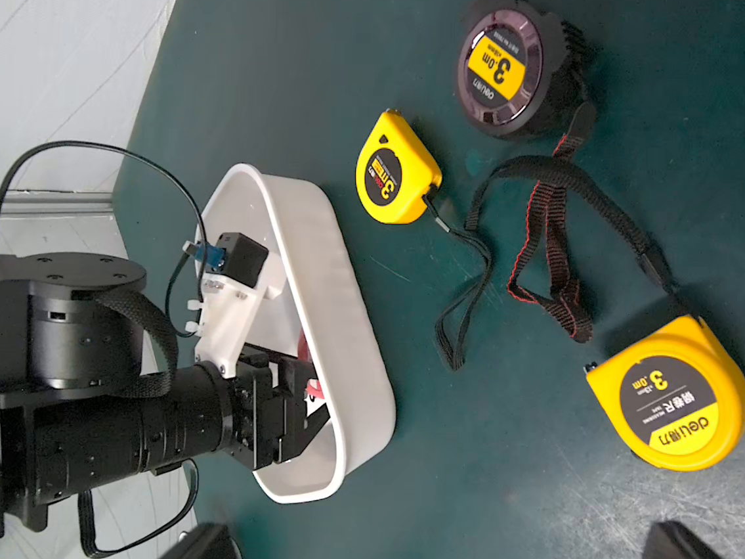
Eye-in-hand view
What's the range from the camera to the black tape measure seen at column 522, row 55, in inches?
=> ~8.0 in.
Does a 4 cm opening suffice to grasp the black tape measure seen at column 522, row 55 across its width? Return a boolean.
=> False
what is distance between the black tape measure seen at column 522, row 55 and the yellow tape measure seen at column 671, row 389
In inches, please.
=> ~6.0 in.
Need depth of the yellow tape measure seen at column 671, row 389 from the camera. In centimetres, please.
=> ~18.8 cm.
